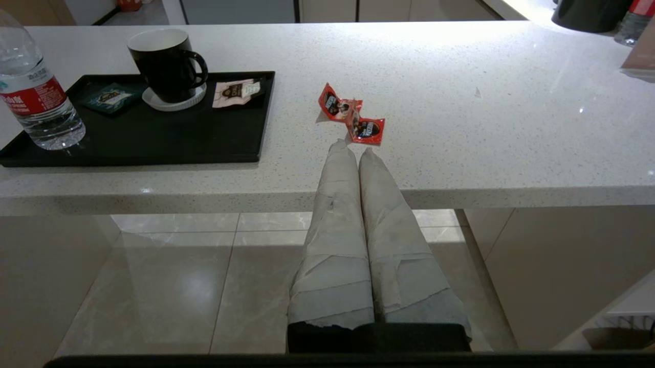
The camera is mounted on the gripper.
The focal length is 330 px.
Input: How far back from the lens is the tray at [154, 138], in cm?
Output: 46.9
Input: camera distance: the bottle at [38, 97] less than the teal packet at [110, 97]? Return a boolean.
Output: true
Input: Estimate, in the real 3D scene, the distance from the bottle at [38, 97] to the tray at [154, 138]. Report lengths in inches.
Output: 5.4
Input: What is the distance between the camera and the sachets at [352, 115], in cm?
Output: 48.8
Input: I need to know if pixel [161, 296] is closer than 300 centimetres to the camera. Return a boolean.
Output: true
